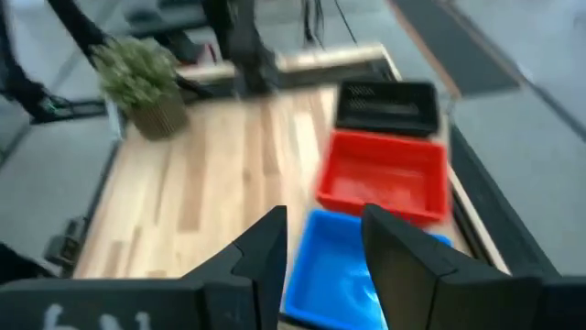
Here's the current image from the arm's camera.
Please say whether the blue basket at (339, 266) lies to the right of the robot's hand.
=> yes
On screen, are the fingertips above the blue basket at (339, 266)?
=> yes
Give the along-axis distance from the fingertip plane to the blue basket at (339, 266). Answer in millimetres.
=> 197
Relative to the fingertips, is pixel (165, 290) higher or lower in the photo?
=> lower
